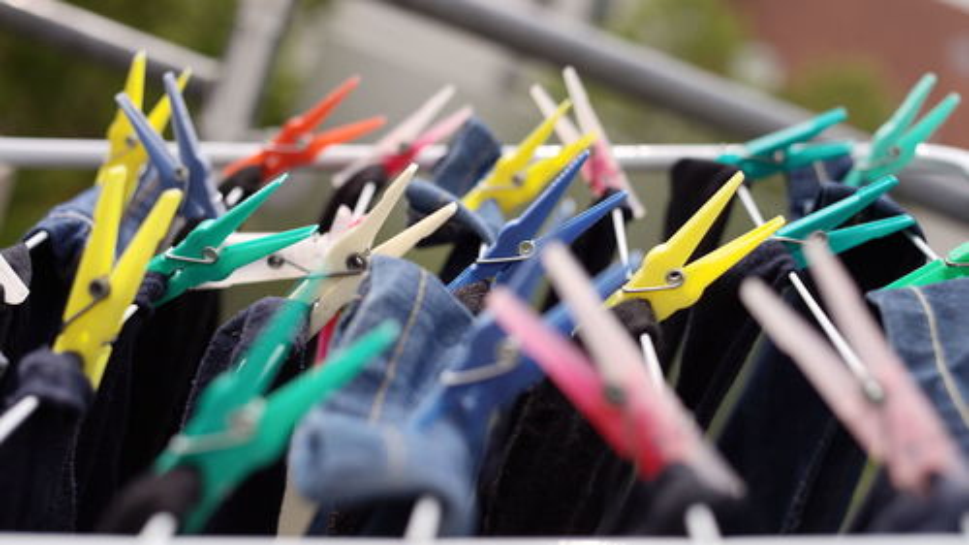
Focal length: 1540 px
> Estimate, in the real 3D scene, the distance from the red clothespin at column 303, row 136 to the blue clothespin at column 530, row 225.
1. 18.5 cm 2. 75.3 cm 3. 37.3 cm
1
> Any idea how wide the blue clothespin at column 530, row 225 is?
1.3 cm
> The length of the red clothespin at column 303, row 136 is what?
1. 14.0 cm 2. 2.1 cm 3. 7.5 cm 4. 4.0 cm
3
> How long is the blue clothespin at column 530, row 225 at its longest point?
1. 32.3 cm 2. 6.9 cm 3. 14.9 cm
2
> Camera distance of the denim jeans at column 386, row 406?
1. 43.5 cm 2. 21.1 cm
1
